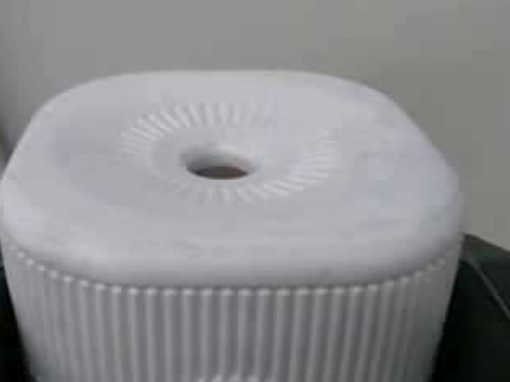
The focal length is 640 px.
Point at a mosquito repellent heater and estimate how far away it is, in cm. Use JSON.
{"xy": [225, 275], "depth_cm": 6.2}
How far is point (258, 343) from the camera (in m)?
0.064
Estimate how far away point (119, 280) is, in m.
0.063
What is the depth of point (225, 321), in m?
0.063
